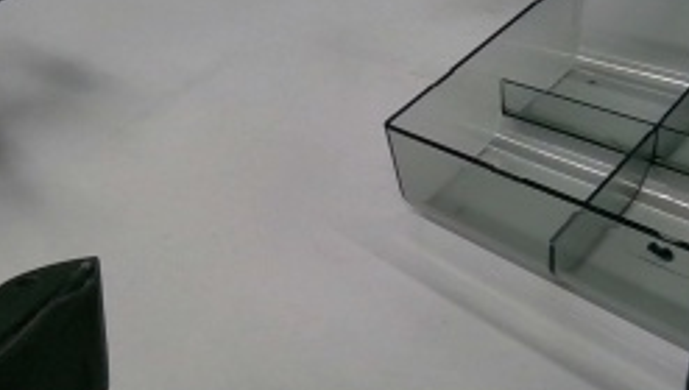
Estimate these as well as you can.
Camera distance of the spot at 115,302 (centimetres)? 23.2
Please tell me the depth of the spot at 291,380 as seen from the camera. Report lengths in centimetres. 18.8
At what distance from the camera does the spot at 132,335 appear (centimetres)? 21.7
